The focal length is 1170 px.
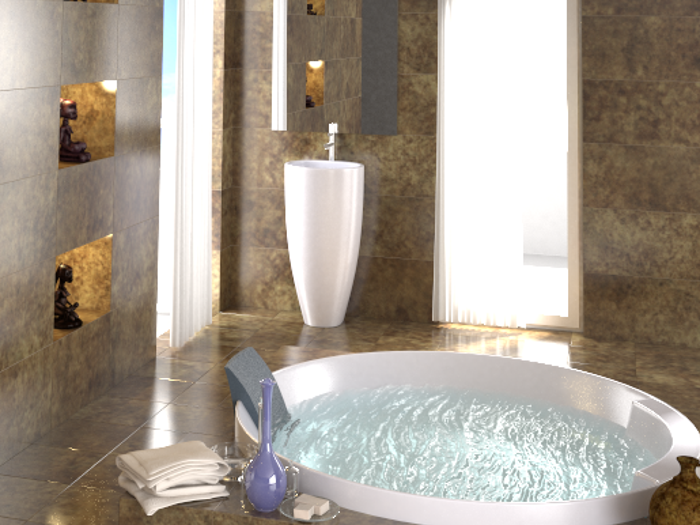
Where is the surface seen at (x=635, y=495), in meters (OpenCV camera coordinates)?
(0.91, 0.71, 4.25)

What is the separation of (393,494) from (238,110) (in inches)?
140

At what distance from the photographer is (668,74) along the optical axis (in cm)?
665

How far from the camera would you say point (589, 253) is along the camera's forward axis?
6929 millimetres

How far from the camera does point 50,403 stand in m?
5.15

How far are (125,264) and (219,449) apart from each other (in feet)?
5.05

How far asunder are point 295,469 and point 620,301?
318 cm

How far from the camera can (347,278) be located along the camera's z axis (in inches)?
274

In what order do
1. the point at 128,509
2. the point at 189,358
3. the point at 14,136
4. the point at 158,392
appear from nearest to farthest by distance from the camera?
the point at 128,509 < the point at 14,136 < the point at 158,392 < the point at 189,358

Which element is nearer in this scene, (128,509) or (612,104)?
(128,509)

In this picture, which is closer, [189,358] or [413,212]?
[189,358]

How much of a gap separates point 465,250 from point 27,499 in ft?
10.7

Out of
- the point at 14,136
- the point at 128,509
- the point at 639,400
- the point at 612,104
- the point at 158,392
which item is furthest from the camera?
the point at 612,104

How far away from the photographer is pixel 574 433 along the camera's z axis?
5.20 m

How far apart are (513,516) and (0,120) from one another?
225 centimetres

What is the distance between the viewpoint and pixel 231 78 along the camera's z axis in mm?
7155

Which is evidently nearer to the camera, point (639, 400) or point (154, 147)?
point (639, 400)

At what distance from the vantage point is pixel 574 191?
698 centimetres

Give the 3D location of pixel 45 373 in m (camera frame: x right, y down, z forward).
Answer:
(-1.26, 0.45, 5.07)

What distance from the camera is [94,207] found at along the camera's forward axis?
5.37 meters

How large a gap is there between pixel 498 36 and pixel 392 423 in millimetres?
2590

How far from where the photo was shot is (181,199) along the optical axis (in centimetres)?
631

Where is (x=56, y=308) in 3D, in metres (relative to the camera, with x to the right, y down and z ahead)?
(-1.30, 0.20, 5.36)
